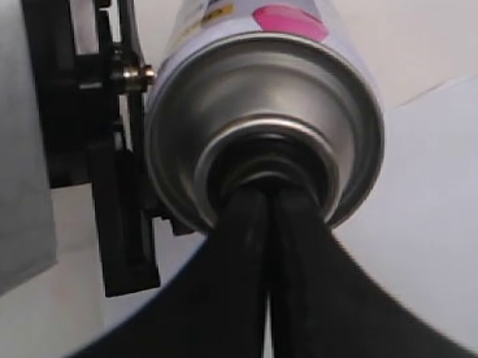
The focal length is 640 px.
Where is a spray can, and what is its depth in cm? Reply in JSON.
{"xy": [263, 91], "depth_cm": 14.6}
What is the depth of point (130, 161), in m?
0.204
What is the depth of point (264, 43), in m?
0.150
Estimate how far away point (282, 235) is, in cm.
9.8
